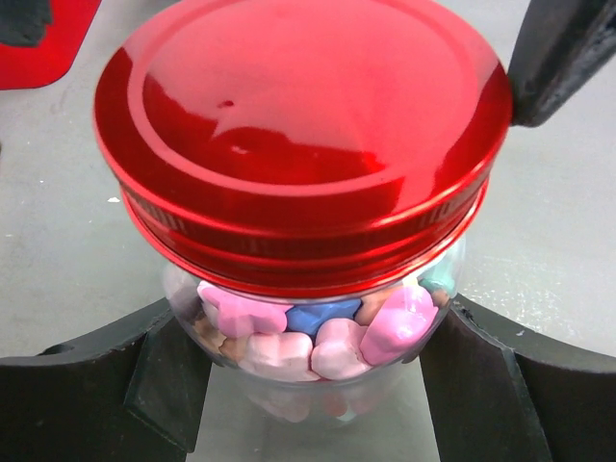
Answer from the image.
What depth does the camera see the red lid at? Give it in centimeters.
approx. 5.3 centimeters
